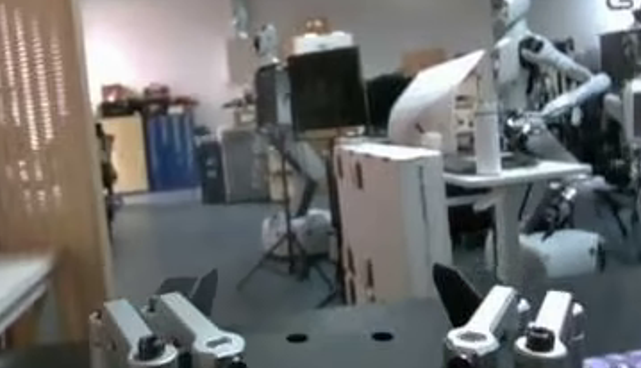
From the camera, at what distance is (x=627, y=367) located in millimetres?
417

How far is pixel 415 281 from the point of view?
155.8 centimetres

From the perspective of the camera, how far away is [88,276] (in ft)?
4.096

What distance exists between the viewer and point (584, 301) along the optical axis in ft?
2.087

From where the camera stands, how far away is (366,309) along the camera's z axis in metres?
0.675
